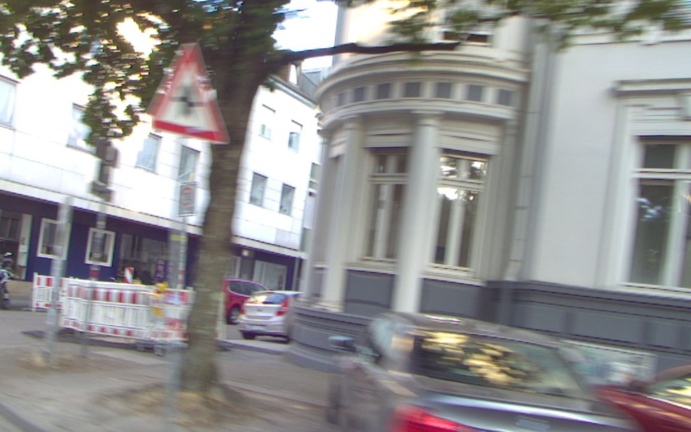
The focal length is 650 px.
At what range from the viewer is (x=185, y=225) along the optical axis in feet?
83.2

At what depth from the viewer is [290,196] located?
34749mm

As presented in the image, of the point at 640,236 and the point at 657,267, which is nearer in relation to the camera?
the point at 640,236

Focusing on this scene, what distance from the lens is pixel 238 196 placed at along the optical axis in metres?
7.15

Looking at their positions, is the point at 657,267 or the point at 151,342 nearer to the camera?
the point at 151,342

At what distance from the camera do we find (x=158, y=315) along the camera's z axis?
11079 mm

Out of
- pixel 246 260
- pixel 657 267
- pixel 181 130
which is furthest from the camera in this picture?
pixel 246 260

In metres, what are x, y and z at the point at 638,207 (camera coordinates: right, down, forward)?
(5.10, -0.10, 12.00)

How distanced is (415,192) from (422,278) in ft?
4.65

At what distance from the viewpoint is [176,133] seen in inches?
204

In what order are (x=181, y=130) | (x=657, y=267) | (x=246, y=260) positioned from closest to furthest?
(x=181, y=130) < (x=657, y=267) < (x=246, y=260)

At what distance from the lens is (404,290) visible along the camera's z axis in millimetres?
11111

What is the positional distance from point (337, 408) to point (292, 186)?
27778 mm

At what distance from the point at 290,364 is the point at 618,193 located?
614 cm

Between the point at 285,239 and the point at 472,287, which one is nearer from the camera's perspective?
the point at 472,287

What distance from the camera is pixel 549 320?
1001 centimetres

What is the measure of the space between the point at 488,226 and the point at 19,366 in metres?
7.77

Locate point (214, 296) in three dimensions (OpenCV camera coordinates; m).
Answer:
(-1.45, 0.85, 6.95)

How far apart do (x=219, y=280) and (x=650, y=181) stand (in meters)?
6.86

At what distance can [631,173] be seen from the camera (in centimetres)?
1005

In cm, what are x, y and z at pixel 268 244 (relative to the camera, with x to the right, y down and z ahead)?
(-363, 130, 3010)

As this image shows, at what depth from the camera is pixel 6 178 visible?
66.3 feet

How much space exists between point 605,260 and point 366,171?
437cm
